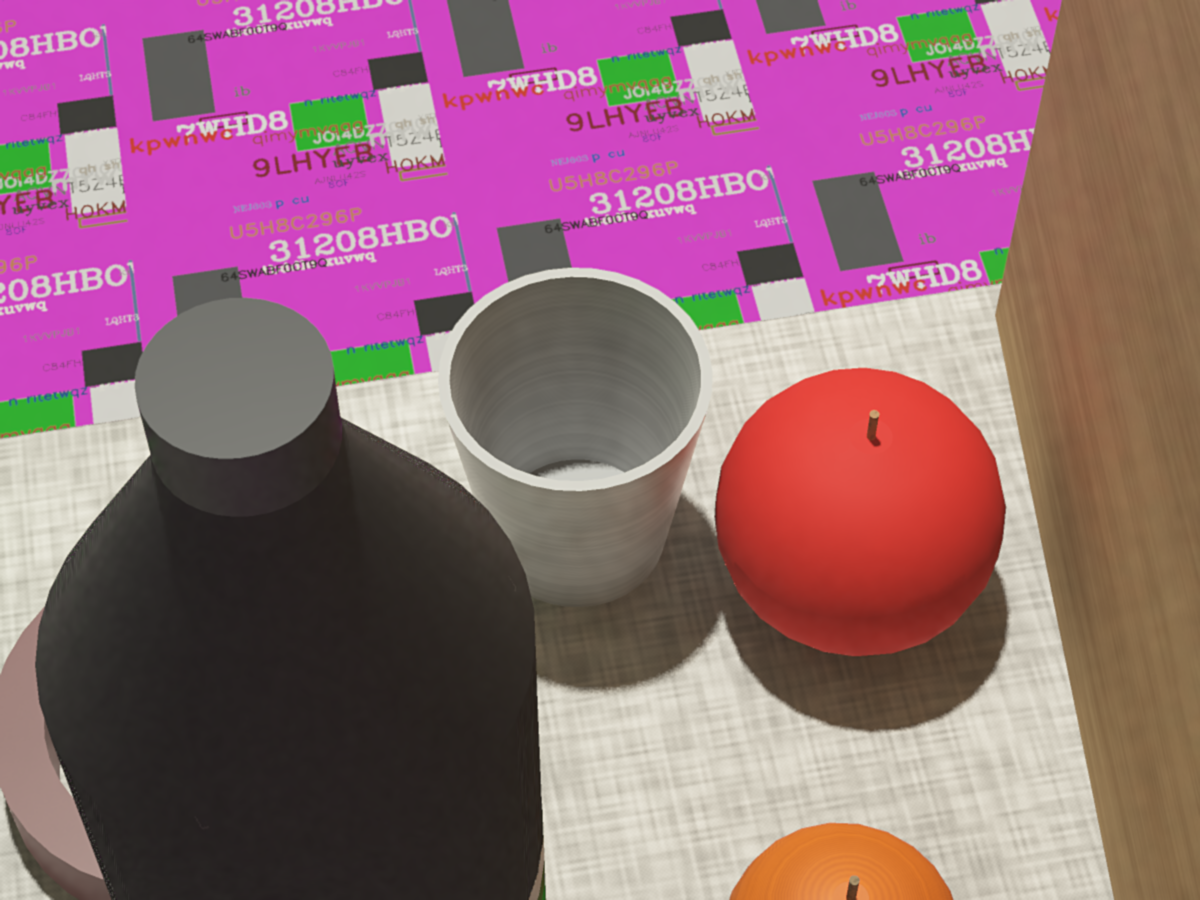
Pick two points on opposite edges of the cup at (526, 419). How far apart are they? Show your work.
Actual span ~ 6.9 cm
Edge pixels: (439, 392), (687, 471)
Apparent span = sqrt((687 - 439)**2 + (471 - 392)**2) = 260 px
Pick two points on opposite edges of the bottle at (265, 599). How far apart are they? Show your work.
Actual span ~ 8.5 cm
Edge pixels: (47, 599), (531, 599)
Apparent span = 531 - 47 = 484 px
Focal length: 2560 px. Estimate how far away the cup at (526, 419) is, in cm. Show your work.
Depth = focal length * actual span / apparent span = 2560 * 6.9 / 260 = 67.9 cm
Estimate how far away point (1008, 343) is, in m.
0.766
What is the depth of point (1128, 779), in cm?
65.1
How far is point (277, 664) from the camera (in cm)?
40.9
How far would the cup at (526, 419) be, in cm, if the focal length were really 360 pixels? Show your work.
Depth = focal length * actual span / apparent span = 360 * 6.9 / 260 = 9.6 cm
